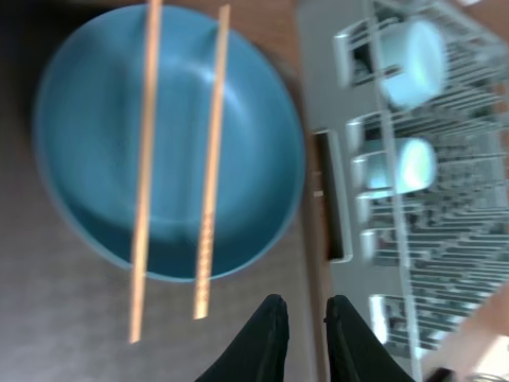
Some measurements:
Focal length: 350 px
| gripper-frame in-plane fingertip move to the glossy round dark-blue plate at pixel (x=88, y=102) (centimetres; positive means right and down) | [-15.2, -2.3] |
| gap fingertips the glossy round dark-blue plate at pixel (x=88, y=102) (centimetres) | 23.0 |
